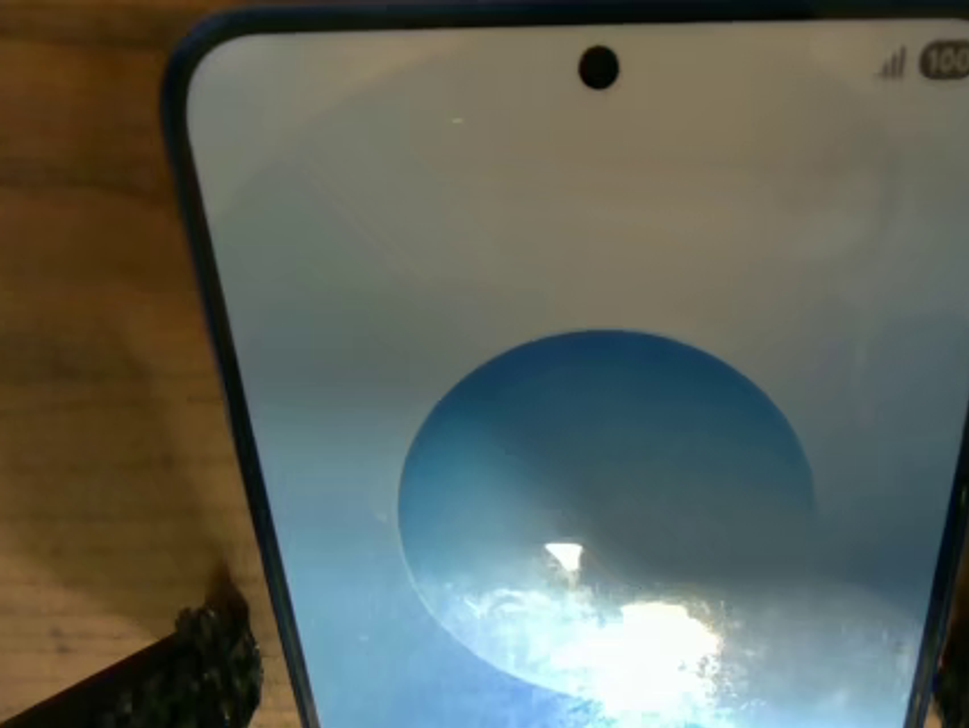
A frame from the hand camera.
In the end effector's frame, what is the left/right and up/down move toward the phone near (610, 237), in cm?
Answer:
right 0.3, then up 5.7
